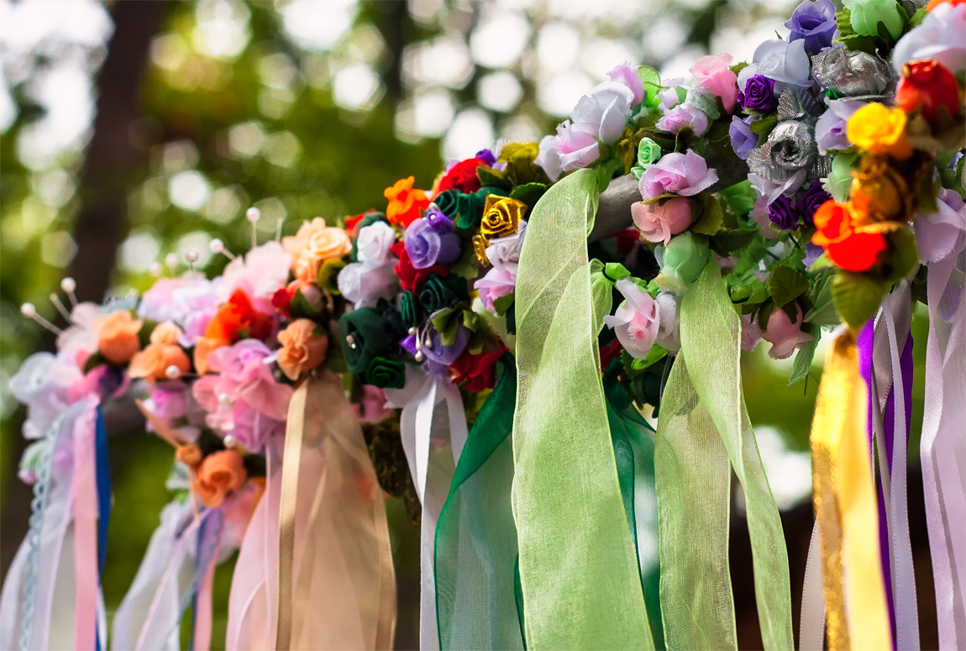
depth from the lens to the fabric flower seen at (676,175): 0.471 meters
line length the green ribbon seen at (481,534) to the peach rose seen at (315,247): 0.190 meters
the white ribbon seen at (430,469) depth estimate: 0.571 meters
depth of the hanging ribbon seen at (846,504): 0.400 meters
